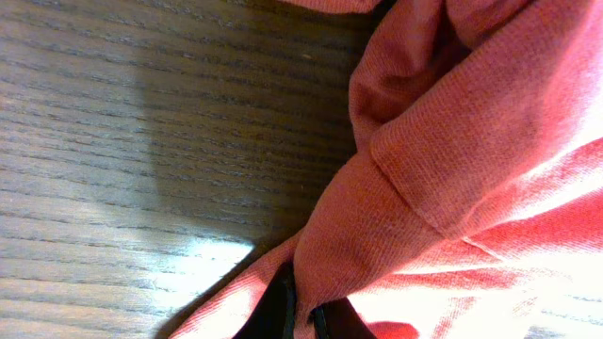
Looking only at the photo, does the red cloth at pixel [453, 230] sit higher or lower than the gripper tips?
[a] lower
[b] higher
b
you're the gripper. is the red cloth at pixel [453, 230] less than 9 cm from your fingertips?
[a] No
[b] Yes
b
